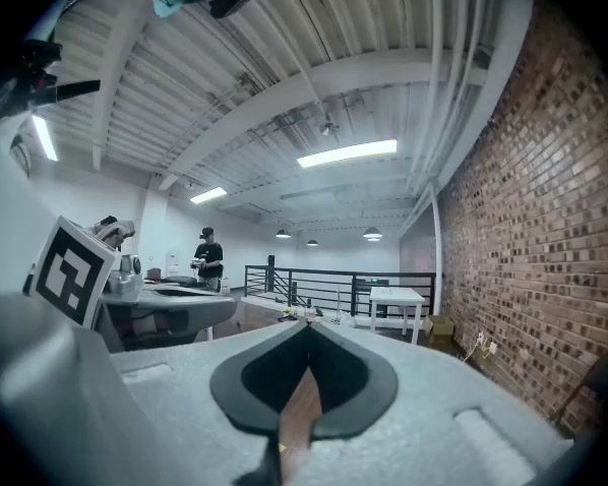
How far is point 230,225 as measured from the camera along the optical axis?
16.369 ft

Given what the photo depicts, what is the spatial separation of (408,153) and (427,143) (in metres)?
0.40

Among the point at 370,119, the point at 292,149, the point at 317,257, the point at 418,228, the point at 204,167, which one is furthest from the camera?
the point at 317,257

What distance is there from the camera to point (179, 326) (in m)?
0.12

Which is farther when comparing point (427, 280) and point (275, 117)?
point (427, 280)

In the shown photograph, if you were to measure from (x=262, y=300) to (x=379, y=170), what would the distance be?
3.87m

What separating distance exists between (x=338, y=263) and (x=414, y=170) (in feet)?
20.01

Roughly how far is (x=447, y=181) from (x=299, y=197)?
3.00 m

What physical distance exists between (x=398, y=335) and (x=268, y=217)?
17.692ft

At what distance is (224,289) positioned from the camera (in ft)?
14.77

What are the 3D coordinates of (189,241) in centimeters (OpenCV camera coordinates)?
(-314.6, -4.9, 370.3)

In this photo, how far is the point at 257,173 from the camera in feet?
10.32

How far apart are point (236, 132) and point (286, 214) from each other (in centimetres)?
399.6

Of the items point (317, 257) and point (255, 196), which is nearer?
point (255, 196)

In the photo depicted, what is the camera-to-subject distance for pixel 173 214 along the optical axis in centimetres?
325.2

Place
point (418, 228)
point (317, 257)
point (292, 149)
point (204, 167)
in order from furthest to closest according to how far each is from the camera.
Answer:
1. point (317, 257)
2. point (418, 228)
3. point (204, 167)
4. point (292, 149)

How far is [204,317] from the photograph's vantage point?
0.14 metres

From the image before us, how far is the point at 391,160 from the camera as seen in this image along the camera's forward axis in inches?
93.41

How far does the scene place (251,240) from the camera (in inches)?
231.56

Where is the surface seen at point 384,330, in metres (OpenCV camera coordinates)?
(1.341, 1.474, 2.166)

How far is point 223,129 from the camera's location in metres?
1.57

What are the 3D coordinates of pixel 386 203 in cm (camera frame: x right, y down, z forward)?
(242.0, -115.8, 408.6)

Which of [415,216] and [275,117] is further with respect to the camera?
[415,216]
